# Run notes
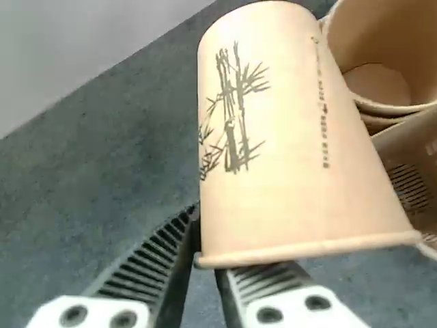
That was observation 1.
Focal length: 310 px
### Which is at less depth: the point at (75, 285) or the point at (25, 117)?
The point at (75, 285)

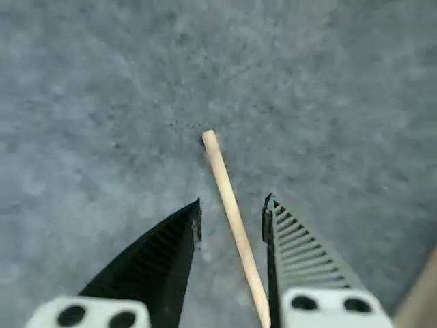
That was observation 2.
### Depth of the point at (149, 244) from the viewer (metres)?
0.103 metres

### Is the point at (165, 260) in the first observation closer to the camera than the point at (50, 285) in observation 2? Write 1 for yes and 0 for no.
1

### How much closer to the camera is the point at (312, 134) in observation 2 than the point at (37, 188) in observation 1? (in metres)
0.316 metres

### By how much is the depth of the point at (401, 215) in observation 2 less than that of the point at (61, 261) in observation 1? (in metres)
0.270 metres

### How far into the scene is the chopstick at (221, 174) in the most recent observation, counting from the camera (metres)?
0.128 metres

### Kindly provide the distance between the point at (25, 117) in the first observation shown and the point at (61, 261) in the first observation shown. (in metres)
0.231 metres

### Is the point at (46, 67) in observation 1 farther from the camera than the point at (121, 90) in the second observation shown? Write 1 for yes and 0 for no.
1

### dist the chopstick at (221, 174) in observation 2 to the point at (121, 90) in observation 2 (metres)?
0.053 metres

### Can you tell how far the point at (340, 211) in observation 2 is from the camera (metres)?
0.133 metres

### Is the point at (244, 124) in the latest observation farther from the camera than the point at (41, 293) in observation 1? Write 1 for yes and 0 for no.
0

